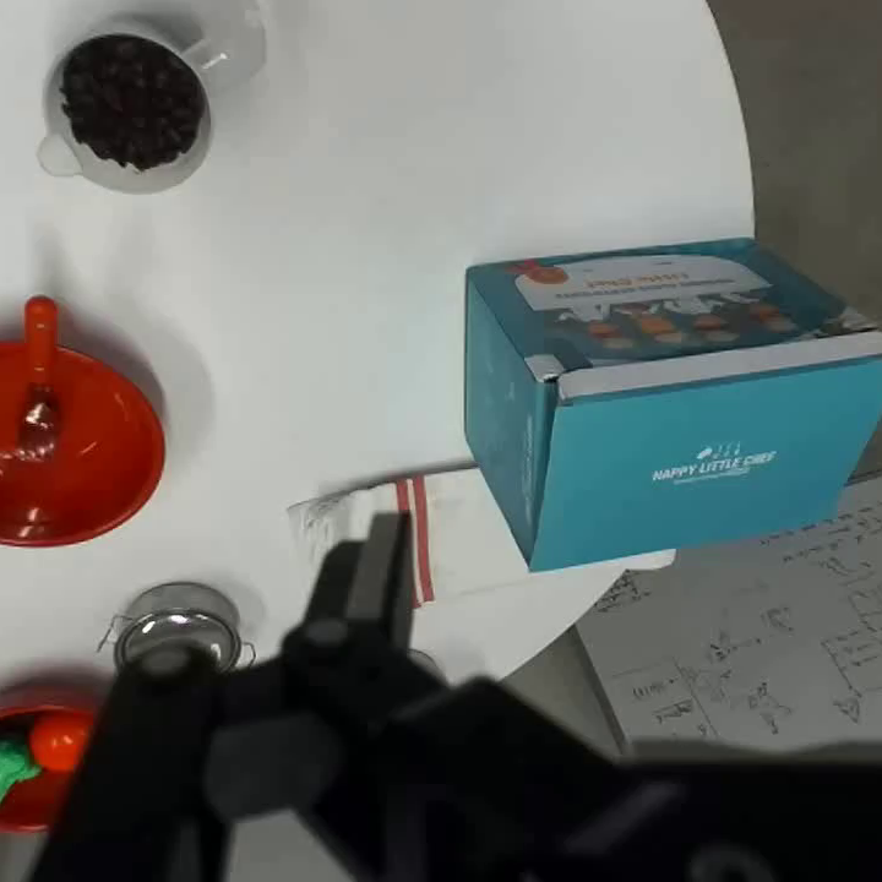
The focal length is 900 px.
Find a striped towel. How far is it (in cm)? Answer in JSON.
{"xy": [461, 538], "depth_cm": 78.6}
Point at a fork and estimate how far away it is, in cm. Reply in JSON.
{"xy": [41, 347], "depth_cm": 51.9}
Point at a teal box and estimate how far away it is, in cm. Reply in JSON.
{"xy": [707, 472], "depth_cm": 57.1}
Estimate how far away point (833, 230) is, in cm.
168.7
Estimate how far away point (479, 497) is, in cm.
76.5
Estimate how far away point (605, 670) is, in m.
1.651
